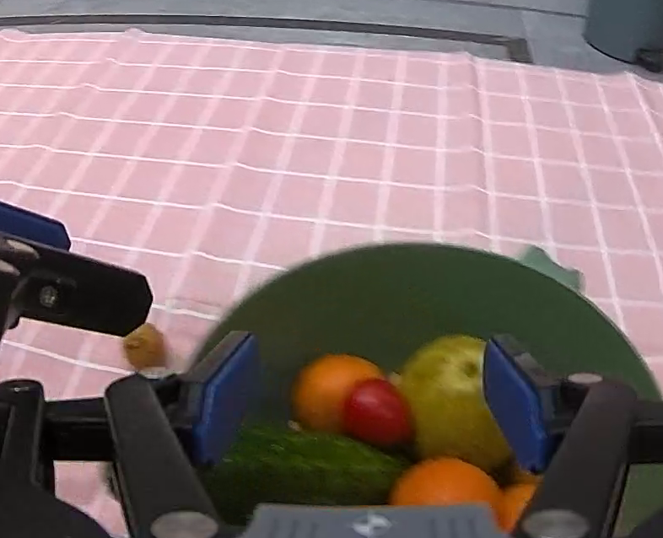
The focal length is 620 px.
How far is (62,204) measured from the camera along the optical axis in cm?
40.0

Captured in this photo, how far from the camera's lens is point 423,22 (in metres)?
1.539

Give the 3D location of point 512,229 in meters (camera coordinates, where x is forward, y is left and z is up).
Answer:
(0.387, -0.114, 0.024)

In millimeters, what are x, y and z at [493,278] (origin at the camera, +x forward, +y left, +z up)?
(283, -74, -5)

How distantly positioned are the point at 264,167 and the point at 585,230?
8.66 inches

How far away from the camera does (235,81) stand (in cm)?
51.0

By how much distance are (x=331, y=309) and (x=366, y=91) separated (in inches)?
10.83

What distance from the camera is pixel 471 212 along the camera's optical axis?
1.303ft

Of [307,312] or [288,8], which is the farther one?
[288,8]

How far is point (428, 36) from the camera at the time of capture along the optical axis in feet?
4.873

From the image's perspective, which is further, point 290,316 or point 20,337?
point 20,337

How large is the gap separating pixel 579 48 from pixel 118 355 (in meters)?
1.506

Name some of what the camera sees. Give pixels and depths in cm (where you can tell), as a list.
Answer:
- yellow-green pear-like fruit (450,407): 24.2 cm
- kiwi (146,346)
- dark green cucumber (301,467)
- small red tomato (376,410): 24.8 cm

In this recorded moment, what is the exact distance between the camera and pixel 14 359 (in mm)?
313

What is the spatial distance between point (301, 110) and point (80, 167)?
0.176 metres

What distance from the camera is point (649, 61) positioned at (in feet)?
4.548

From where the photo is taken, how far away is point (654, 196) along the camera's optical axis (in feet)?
1.342

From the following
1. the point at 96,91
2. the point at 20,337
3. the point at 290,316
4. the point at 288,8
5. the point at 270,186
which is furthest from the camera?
the point at 288,8
